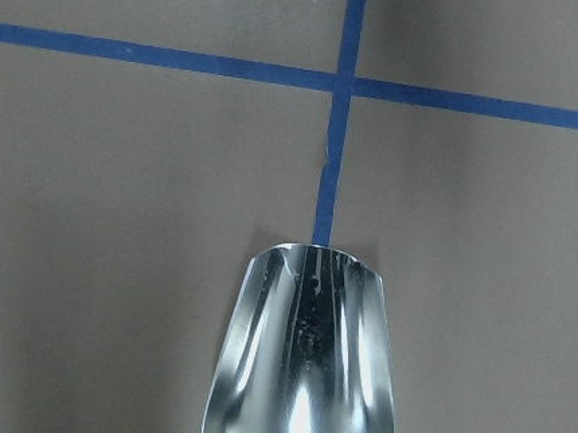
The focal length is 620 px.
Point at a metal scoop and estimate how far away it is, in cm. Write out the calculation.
Pixel: (300, 408)
Edges: (203, 424), (393, 424)
Apparent span = 393 - 203 = 190 px
Real span ≈ 9.8 cm
Depth = focal length × real span / apparent span = 620 × 9.8 / 190 = 32.0 cm
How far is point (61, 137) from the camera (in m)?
0.339
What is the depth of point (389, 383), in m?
0.327
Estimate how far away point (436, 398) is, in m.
0.350
